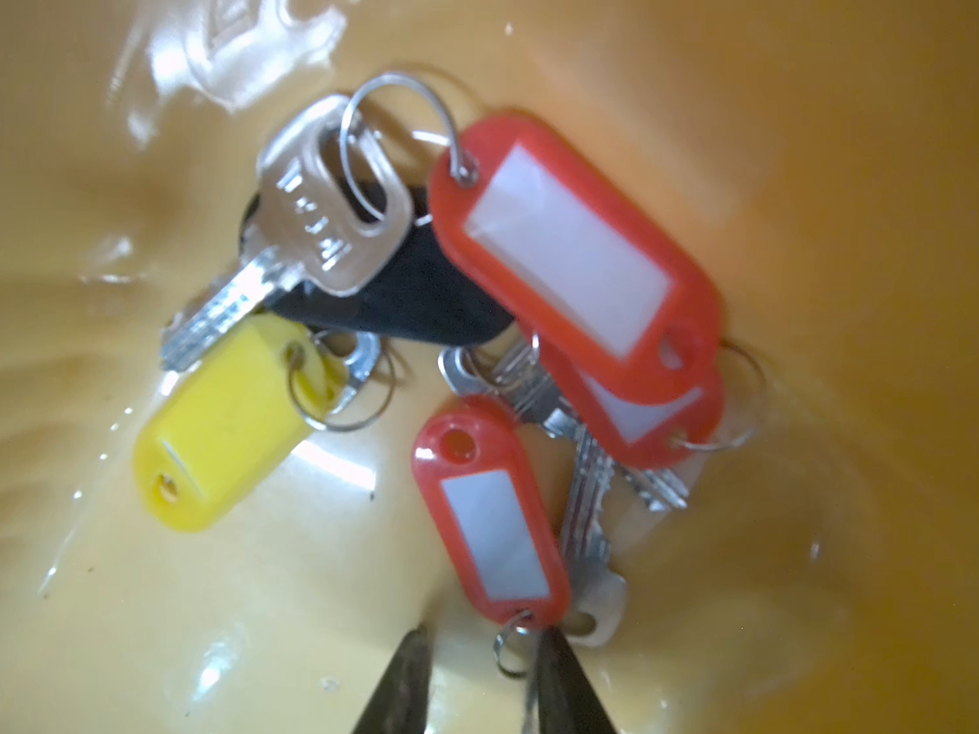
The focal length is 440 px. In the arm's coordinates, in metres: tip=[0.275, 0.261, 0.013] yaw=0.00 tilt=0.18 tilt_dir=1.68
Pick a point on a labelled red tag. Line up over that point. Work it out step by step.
Labelled red tag: at (632, 429)
Going straight down, the gripper lands at: (485, 633)
Offset right in the picture ≈ 0.025 m
Offset up in the picture ≈ 0.048 m
Picture right, in the arm's axes = (cos(yaw), sin(yaw)) = (cos(0.00), sin(0.00)) = (1.000, 0.000)
Picture up, in the arm's axes = (-sin(yaw), cos(yaw)) = (0.000, 1.000)
Move = offset right × picture right + offset up × picture up = 0.025 × (1.000, 0.000) + 0.048 × (0.000, 1.000) = (0.025, 0.048) m
Goal = tip + move = (0.275, 0.261) + (0.025, 0.048) = (0.300, 0.309) m
Length of the move = √(0.025² + 0.048²) = 0.054 m
Already lined up (within 0.02 m)? 0.054 ≥ 0.02, so no
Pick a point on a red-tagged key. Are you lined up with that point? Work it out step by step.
Red-tagged key: at (471, 467)
Going straight down, the gripper lands at: (485, 633)
Offset right in the picture ≈ -0.003 m
Offset up in the picture ≈ 0.041 m
Picture right, in the arm's axes = (cos(yaw), sin(yaw)) = (cos(0.00), sin(0.00)) = (1.000, 0.000)
Picture up, in the arm's axes = (-sin(yaw), cos(yaw)) = (0.000, 1.000)
Move = offset right × picture right + offset up × picture up = -0.003 × (1.000, 0.000) + 0.041 × (0.000, 1.000) = (-0.003, 0.041) m
Goal = tip + move = (0.275, 0.261) + (-0.003, 0.041) = (0.272, 0.302) m
Length of the move = √((-0.003)² + 0.041²) = 0.041 m
Lined up (within 0.02 m)? 0.041 ≥ 0.02, so no
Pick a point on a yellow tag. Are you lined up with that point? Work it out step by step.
Yellow tag: at (227, 429)
Going straight down, the gripper lands at: (485, 633)
Offset right in the picture ≈ -0.048 m
Offset up in the picture ≈ 0.046 m
Picture right, in the arm's axes = (cos(yaw), sin(yaw)) = (cos(0.00), sin(0.00)) = (1.000, 0.000)
Picture up, in the arm's axes = (-sin(yaw), cos(yaw)) = (0.000, 1.000)
Move = offset right × picture right + offset up × picture up = -0.048 × (1.000, 0.000) + 0.046 × (0.000, 1.000) = (-0.048, 0.046) m
Goal = tip + move = (0.275, 0.261) + (-0.048, 0.046) = (0.227, 0.307) m
Length of the move = √((-0.048)² + 0.046²) = 0.066 m
Lined up (within 0.02 m)? 0.066 ≥ 0.02, so no
